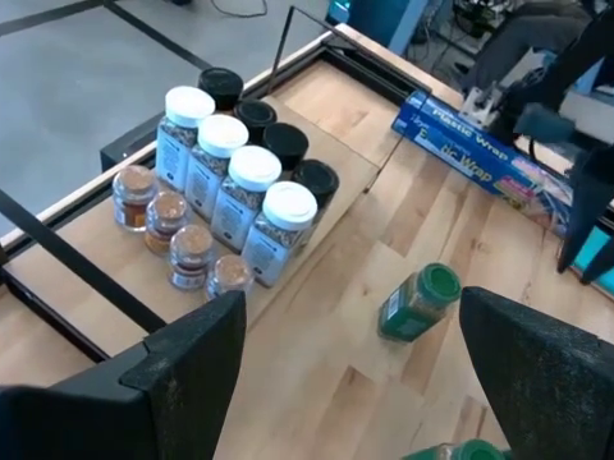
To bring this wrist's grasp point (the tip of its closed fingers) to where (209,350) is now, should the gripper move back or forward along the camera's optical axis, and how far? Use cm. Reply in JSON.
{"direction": "back", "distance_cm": 3.0}

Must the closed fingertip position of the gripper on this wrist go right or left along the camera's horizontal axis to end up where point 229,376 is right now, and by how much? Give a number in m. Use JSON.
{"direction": "left", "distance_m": 0.028}

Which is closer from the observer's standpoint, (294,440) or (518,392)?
(518,392)

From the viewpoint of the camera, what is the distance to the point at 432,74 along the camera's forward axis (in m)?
2.722

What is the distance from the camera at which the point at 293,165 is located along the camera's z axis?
38.9cm

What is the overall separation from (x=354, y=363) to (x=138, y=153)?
1.193 ft

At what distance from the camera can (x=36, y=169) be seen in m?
1.461

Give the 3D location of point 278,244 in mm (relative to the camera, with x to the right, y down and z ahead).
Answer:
(-25, 13, 363)

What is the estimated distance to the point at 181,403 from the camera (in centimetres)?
6.8

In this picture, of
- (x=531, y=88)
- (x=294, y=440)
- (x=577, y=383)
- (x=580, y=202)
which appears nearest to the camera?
(x=577, y=383)

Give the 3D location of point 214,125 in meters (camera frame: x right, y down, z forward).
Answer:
(-0.084, -0.094, 0.377)

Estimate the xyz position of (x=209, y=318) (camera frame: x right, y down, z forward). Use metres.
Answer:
(-0.020, 0.018, 0.085)

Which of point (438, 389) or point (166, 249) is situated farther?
point (438, 389)

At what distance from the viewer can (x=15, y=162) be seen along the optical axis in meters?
1.451

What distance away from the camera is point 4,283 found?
39.0 centimetres

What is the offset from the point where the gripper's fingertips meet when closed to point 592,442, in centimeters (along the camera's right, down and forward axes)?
(3.2, 1.2, -4.8)

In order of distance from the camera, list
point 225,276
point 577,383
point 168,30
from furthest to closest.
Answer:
point 168,30
point 225,276
point 577,383

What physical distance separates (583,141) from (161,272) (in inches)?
14.33

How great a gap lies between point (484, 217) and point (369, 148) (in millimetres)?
218

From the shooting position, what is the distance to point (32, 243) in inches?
15.43

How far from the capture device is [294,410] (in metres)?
0.401

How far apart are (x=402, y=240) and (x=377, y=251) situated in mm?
48

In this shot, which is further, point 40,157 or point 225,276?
point 40,157

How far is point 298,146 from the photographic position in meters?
0.391

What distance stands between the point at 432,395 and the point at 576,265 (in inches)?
14.49

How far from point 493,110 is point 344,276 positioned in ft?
1.765

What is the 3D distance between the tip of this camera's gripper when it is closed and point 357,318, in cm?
38.6
